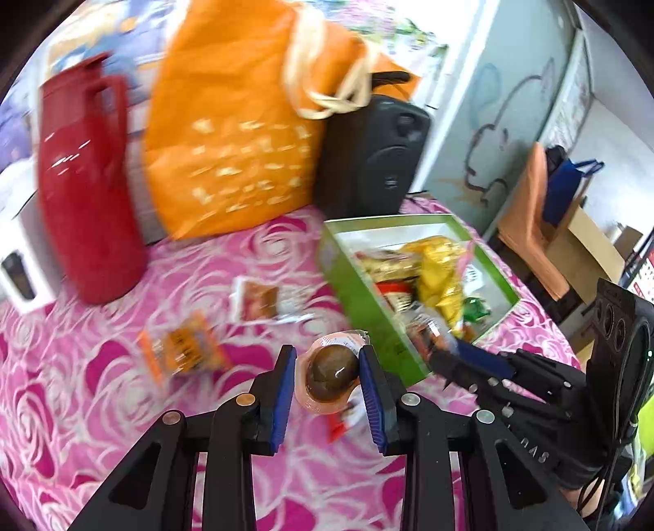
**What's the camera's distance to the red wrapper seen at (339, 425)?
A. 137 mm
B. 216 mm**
B.

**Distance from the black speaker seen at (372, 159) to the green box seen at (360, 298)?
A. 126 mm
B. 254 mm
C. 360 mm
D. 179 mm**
D.

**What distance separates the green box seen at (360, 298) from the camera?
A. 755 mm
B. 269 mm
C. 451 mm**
B.

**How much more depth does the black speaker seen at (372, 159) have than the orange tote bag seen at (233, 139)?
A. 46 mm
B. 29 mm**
A.

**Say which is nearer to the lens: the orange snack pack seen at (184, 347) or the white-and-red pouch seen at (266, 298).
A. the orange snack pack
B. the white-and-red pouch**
A.

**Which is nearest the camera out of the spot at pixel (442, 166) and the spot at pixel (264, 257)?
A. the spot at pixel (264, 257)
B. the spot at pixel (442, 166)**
A.

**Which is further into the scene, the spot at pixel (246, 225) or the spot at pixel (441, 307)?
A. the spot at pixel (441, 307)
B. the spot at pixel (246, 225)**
B.

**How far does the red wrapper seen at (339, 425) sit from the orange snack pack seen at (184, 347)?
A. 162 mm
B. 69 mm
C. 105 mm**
A.

